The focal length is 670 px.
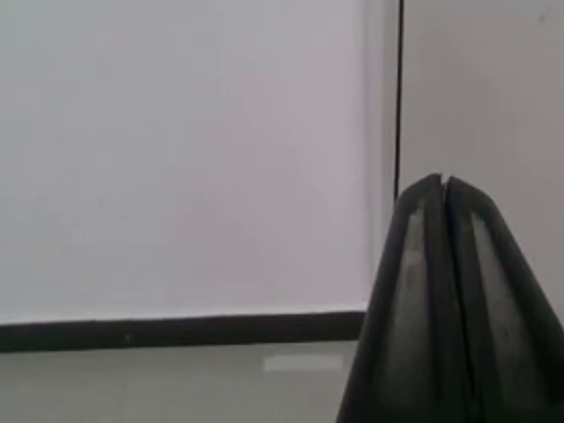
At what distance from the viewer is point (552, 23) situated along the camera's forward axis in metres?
0.338

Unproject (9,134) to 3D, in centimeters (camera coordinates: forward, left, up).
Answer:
(73.6, 27.3, 7.8)

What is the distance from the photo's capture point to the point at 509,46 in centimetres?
34.7

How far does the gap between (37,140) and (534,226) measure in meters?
0.522

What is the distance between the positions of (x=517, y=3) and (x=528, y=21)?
13mm

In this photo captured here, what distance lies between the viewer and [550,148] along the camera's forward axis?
1.297 feet

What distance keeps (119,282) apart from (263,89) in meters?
0.352

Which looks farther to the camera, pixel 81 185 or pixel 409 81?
pixel 81 185

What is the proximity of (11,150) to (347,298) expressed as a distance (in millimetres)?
435

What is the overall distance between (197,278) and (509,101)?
578 mm

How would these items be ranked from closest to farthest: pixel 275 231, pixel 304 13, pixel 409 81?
pixel 409 81, pixel 304 13, pixel 275 231

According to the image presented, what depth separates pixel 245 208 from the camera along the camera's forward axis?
792mm

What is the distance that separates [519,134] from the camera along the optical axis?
1.272 ft

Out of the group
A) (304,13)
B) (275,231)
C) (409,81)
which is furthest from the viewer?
(275,231)

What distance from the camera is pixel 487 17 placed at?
33.6cm

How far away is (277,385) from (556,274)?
0.520 m

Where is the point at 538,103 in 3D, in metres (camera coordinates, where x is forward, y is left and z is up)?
(0.372, -0.148, 0.063)

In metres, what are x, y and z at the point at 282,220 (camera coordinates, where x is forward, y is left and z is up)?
(0.803, -0.003, -0.011)

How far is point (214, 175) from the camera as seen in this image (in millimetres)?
759

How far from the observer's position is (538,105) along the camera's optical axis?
373mm

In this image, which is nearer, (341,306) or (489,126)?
(489,126)

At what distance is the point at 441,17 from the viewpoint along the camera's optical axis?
1.104 ft

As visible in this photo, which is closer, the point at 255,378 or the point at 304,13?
the point at 304,13
